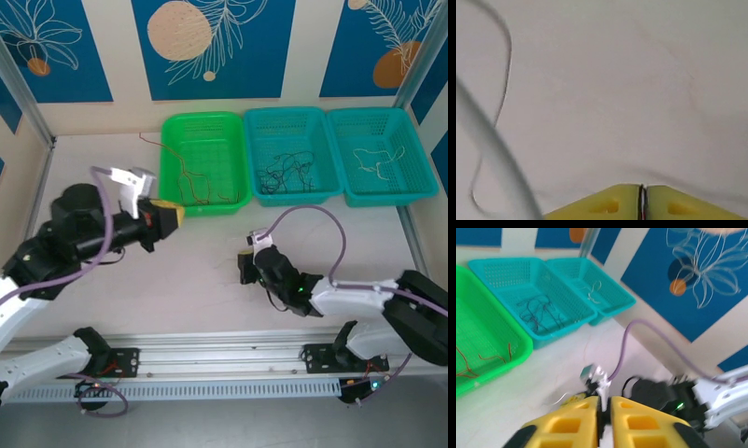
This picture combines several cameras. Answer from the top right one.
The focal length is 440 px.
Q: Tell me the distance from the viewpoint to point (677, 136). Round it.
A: around 18 cm
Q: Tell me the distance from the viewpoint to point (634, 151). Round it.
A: around 18 cm
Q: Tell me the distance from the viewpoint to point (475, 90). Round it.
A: around 22 cm
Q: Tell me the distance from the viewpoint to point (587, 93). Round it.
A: around 20 cm
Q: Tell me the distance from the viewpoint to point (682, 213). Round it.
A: around 8 cm
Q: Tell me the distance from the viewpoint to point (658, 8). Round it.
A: around 20 cm
